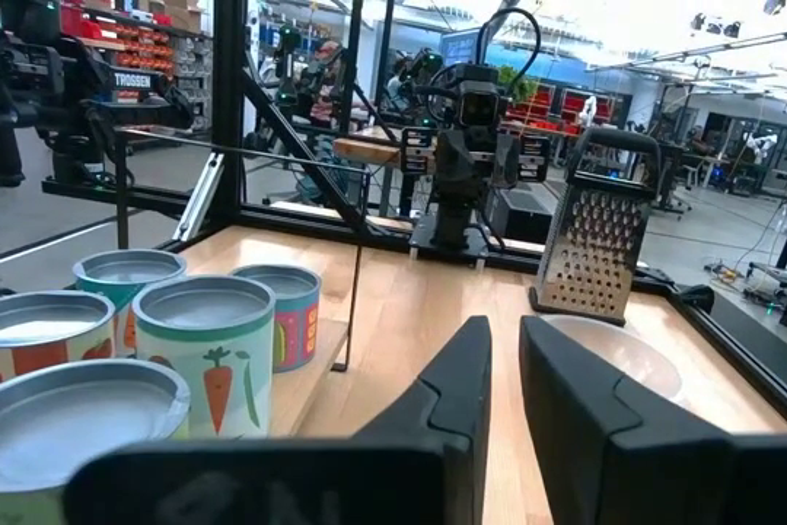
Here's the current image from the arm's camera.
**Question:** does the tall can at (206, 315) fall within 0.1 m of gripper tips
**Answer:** Nope.

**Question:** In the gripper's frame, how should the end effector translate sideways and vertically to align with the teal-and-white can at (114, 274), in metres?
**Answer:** 0.251 m left and 0.066 m down.

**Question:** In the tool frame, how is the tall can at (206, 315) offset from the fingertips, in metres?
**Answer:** 0.143 m left, 0.054 m down and 0.116 m forward.

